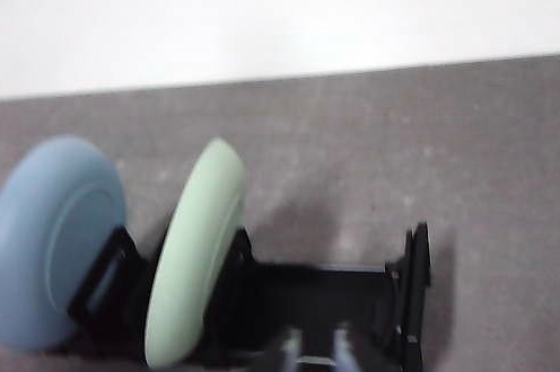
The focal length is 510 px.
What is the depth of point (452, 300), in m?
0.470
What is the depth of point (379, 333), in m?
0.441
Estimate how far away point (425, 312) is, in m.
0.467
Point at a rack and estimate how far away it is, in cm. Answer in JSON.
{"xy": [322, 286], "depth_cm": 50.3}
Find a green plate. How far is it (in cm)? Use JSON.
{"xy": [195, 254], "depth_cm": 34.9}
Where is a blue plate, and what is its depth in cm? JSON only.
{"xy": [50, 242], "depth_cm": 40.8}
